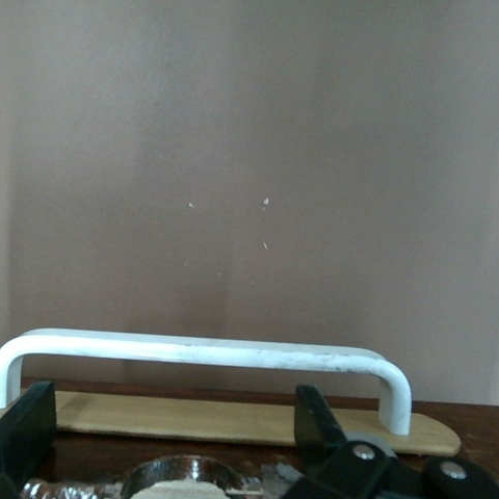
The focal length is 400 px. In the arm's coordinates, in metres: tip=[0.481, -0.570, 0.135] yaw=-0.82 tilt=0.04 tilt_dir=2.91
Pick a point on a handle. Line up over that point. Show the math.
Handle: at (199, 351)
Spot straight below the gripper: (194, 315)
Offset right in the image ≈ 0.009 m
Offset up in the image ≈ 0.022 m (as if seen from straight overhead; perspective puts the point's pixel below the landing spot)
Image right, in the arm's axes = (cos(yaw), sin(yaw)) = (cos(-0.82), sin(-0.82)) = (0.682, -0.731)
Image up, in the arm's axes = (-sin(yaw), cos(yaw)) = (0.731, 0.682)
Move = offset right × image right + offset up × image up = 0.009 × (0.682, -0.731) + 0.022 × (0.731, 0.682) = (0.022, 0.008) m
New position = tip + move = (0.481, -0.570) + (0.022, 0.008) = (0.503, -0.562) m
Distance to move = √(0.022² + 0.008²) = 0.023 m
Lined up before moving (within 0.02 m)? 0.023 ≥ 0.02, so no
